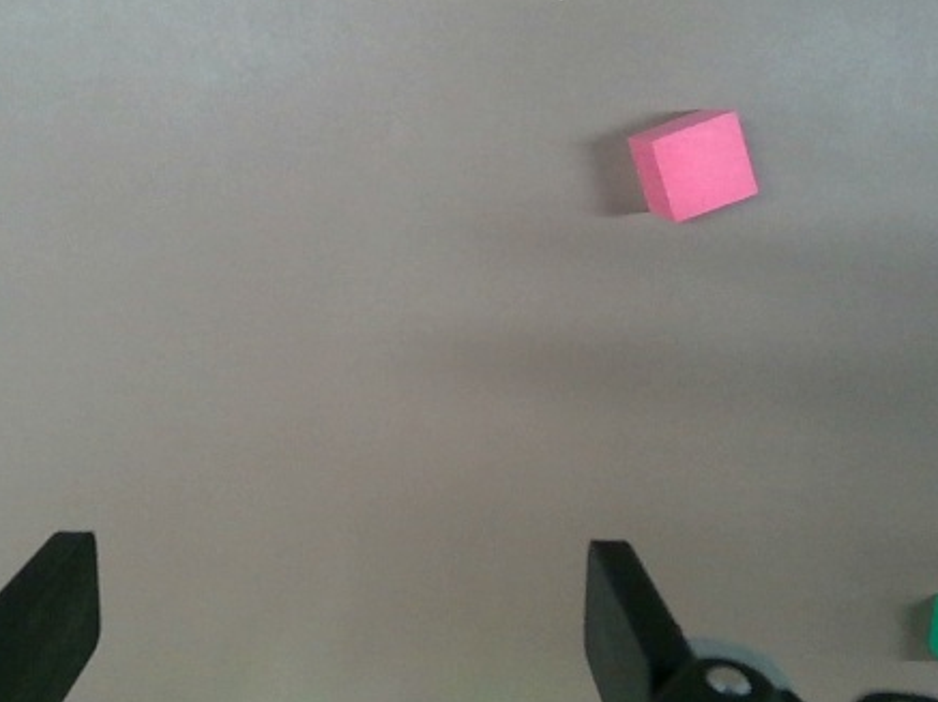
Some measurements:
1. Any idea how wide the pink cube at (692, 157) is?
The real width of the pink cube at (692, 157) is roughly 7.1cm.
2. Need depth of the pink cube at (692, 157) from the camera.
The estimated depth of the pink cube at (692, 157) from the camera is 55.8cm.
